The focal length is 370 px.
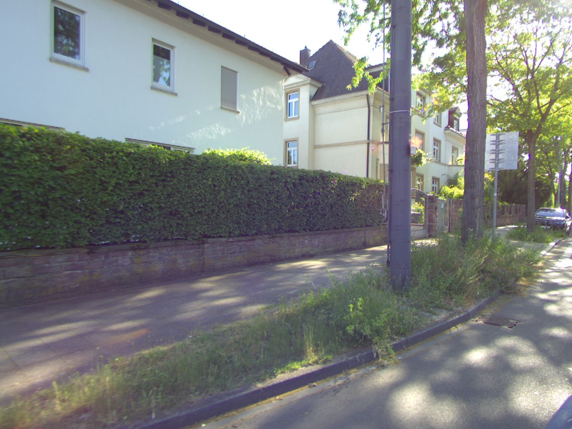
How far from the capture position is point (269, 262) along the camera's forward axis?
8113 mm

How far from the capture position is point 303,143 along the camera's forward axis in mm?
24704

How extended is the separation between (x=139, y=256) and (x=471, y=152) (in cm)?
789

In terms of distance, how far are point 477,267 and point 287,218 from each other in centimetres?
404

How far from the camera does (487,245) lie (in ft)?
26.9

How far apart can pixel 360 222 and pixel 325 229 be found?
6.32 feet

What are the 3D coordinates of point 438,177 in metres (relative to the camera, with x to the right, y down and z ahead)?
(13.20, -3.09, 31.78)

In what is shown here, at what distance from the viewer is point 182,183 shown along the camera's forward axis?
247 inches

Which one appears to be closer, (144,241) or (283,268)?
(144,241)

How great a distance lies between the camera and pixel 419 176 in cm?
2861

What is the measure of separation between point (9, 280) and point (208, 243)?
9.91 ft

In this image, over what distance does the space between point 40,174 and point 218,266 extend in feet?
10.9

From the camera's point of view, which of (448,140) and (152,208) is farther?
(448,140)

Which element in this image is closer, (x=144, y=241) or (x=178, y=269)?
(x=144, y=241)

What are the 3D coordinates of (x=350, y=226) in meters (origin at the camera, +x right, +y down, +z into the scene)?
(1.89, 0.34, 10.73)

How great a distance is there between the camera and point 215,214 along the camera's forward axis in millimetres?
6896

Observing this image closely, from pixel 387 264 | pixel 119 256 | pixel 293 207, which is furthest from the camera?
pixel 293 207

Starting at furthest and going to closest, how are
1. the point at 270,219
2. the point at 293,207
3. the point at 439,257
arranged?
the point at 293,207, the point at 270,219, the point at 439,257

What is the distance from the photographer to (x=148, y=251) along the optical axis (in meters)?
5.96

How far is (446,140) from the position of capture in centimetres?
3278

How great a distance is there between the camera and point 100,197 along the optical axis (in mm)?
5238

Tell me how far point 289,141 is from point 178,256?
21.5 meters

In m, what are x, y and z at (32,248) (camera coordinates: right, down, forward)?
(-3.31, 0.42, 4.81)
